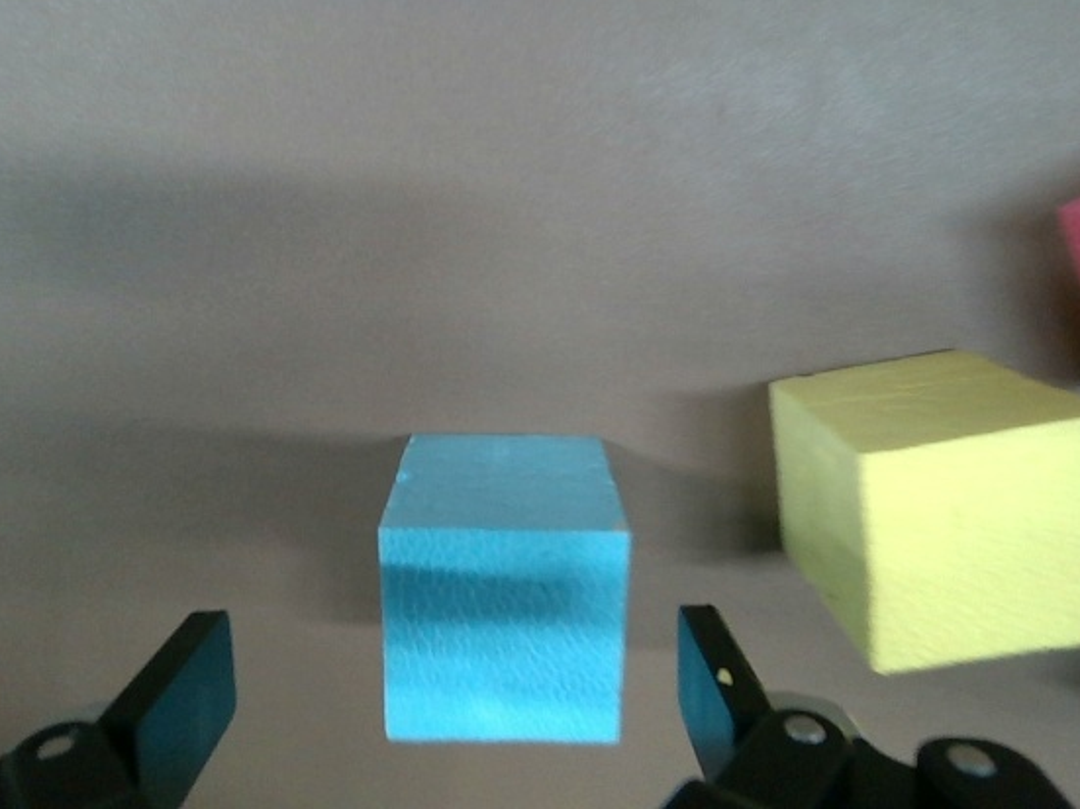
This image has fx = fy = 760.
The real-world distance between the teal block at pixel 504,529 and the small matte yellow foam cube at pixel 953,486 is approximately 106 millimeters.
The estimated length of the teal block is 81 millimeters.
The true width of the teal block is 58 millimeters.
